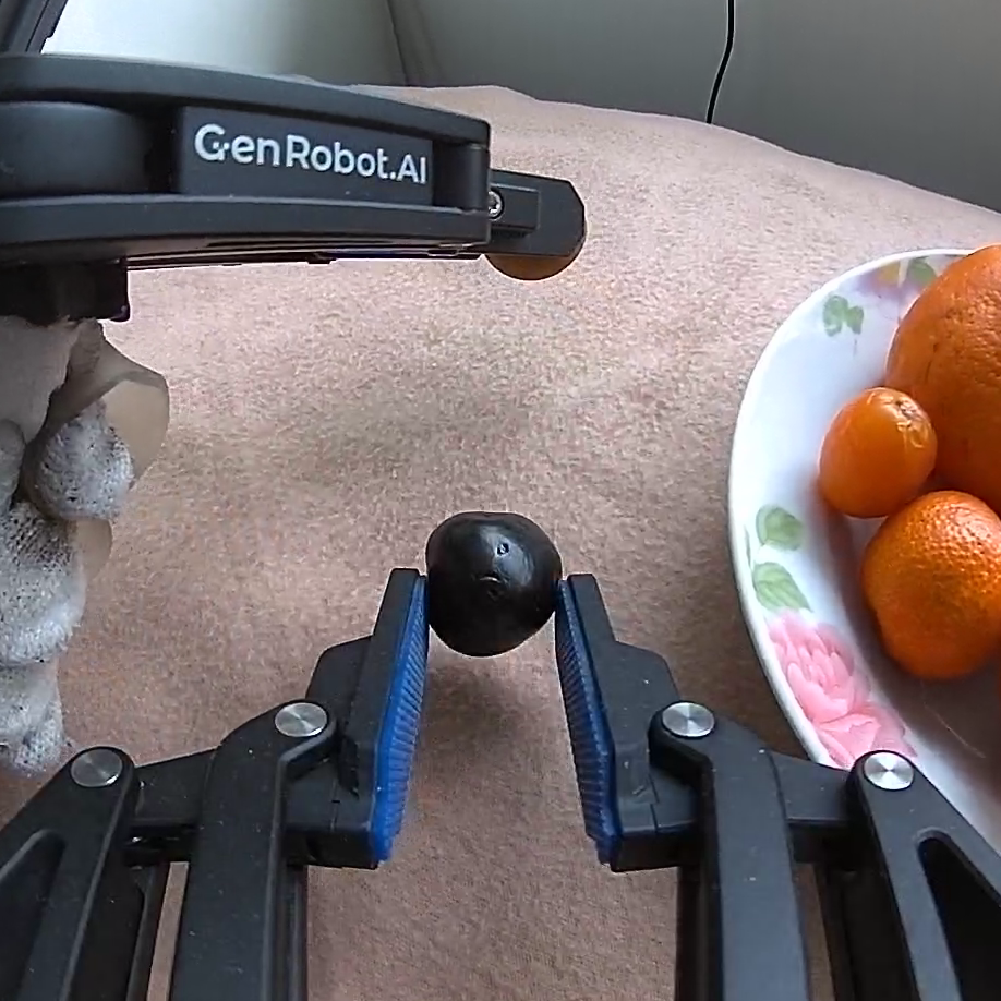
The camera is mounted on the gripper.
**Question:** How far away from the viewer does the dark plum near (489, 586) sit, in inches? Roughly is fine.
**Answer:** 4

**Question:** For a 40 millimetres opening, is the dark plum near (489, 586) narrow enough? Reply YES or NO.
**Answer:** YES

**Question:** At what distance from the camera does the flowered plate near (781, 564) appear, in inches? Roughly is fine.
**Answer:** 5

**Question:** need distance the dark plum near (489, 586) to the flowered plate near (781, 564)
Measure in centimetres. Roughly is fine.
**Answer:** 6

